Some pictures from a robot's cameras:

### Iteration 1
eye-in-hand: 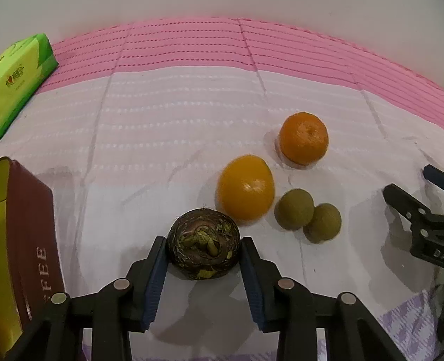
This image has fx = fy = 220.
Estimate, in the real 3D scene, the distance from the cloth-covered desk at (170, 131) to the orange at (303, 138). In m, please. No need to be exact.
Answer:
Straight line: 0.10 m.

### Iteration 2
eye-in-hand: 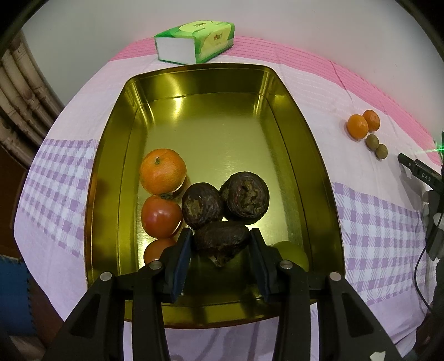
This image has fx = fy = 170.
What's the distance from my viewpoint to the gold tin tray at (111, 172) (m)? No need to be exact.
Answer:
I'd estimate 0.13 m.
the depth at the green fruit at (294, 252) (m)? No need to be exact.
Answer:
0.11 m.
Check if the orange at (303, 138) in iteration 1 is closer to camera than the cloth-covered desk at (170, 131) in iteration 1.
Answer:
Yes.
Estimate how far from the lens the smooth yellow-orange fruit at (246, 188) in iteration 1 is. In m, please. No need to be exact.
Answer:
Close to 0.12 m.
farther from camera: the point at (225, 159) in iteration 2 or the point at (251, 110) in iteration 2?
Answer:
My answer is the point at (251, 110) in iteration 2.
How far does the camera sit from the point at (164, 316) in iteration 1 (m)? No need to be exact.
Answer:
Somewhere near 0.11 m.
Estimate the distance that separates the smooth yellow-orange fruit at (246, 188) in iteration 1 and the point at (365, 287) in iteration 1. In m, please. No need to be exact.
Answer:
roughly 0.12 m
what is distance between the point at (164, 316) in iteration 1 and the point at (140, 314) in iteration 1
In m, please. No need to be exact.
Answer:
Around 0.06 m, point to point.
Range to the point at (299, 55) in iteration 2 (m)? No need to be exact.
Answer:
Depth: 0.28 m.
